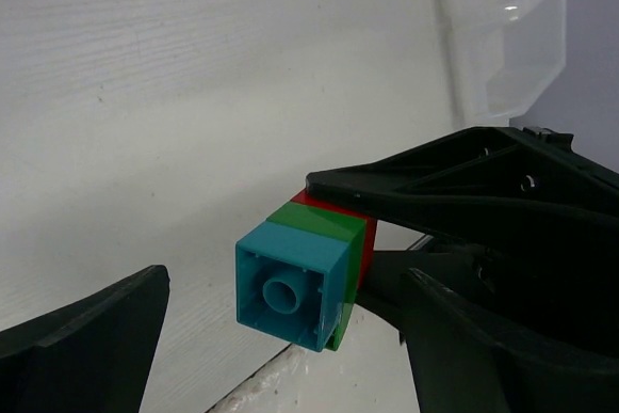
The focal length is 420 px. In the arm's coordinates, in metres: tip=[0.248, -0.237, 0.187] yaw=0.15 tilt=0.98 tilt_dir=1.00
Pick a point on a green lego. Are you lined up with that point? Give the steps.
Green lego: pixel (318, 221)
Where the gripper would land if lowered vertically: (280, 275)
Error right in the image ~ 0.009 m
Error up in the image ~ 0.020 m
Image right, in the arm's axes = (cos(yaw), sin(yaw)) = (cos(0.15), sin(0.15)) = (0.989, 0.149)
Image up, in the arm's axes = (-sin(yaw), cos(yaw)) = (-0.149, 0.989)
Move = error right * image right + error up * image up = 0.009 * (0.989, 0.149) + 0.020 * (-0.149, 0.989) = (0.006, 0.021) m
Goal = tip + move = (0.248, -0.237) + (0.006, 0.021) = (0.254, -0.216) m
Distance to move = sqrt(0.006**2 + 0.021**2) = 0.022 m
Lined up (within 0.02 m)? 0.022 >= 0.02, so no
